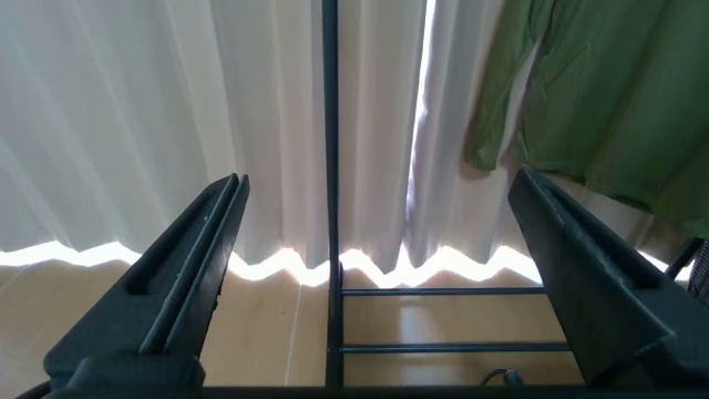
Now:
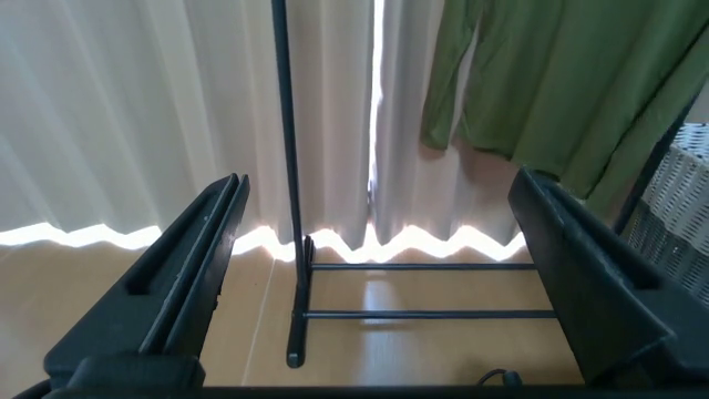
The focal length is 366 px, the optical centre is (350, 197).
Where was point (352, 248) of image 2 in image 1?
[384, 271]
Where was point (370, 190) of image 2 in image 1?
[406, 209]
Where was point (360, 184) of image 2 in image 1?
[398, 202]
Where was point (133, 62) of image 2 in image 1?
[154, 74]
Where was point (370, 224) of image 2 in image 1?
[403, 245]
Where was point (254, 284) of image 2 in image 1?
[280, 310]
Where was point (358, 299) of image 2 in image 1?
[394, 329]
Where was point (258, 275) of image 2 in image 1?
[284, 303]
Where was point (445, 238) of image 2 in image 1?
[484, 261]
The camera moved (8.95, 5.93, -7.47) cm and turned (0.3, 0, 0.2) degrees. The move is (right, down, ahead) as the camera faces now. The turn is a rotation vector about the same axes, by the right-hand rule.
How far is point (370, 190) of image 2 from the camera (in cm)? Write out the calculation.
Same point in image 1: (406, 209)
Lens distortion: small
Without the rotation = (406, 209) rotated by (-0.3, 0, -0.2) degrees = (406, 211)
Shift in x = 406 − 370 = 36 px
Pixels from centre = 406 − 350 = 56 px
Depth = (focal length × move right − pixels from centre × move ahead) / shift = (366 × 8.95 − 56 × (-7.47)) / 36 = (3275.7 − (-418.32)) / 36 = 3694.02 / 36 = 102.6 cm
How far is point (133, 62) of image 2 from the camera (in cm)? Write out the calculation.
Same point in image 1: (154, 74)
Lens distortion: small
Without the rotation = (154, 74) rotated by (-0.3, 0, -0.2) degrees = (154, 77)
Shift in x = 154 − 133 = 21 px
Pixels from centre = 154 − 350 = -196 px
Depth = (focal length × move right − pixels from centre × move ahead) / shift = (366 × 8.95 − (-196) × (-7.47)) / 21 = (3275.7 − 1464.12) / 21 = 1811.58 / 21 = 86.3 cm
